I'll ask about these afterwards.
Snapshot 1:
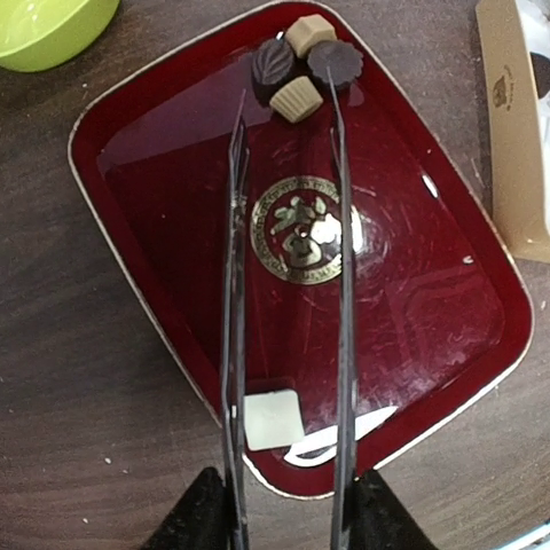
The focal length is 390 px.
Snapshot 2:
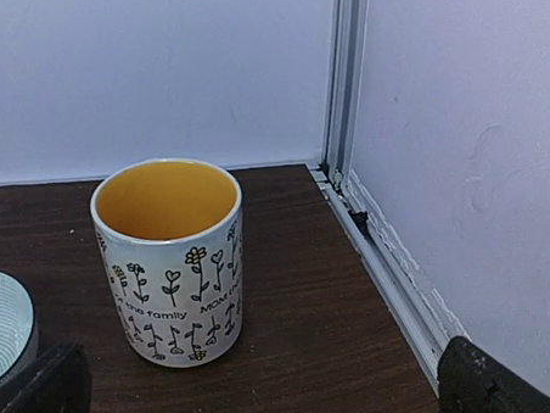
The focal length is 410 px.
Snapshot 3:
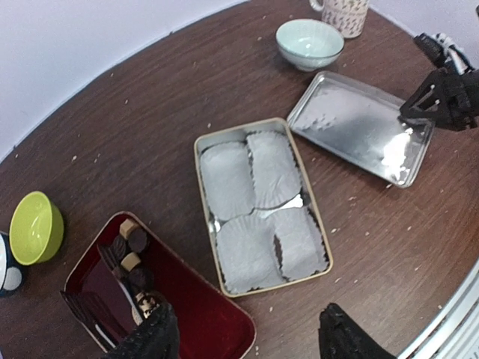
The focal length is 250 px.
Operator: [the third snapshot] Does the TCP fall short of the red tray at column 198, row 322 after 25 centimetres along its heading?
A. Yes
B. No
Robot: B.
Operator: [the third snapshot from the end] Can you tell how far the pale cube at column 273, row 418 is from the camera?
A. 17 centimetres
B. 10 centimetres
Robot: A.
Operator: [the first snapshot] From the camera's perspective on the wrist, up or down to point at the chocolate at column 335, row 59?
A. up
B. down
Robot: A.
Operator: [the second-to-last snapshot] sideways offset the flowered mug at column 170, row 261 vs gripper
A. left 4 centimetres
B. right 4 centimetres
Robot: A.
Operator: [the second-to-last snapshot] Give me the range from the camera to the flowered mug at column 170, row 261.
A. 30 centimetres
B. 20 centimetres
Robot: B.
